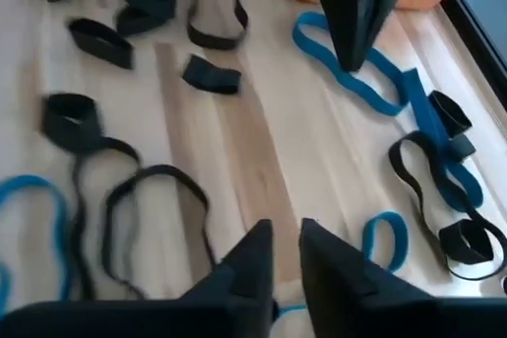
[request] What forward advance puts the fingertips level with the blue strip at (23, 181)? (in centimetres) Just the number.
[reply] 9.8
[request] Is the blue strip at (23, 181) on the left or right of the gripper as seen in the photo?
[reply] left
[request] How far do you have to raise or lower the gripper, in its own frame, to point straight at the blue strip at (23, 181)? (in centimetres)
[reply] 2.0 down
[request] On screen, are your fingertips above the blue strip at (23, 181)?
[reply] no
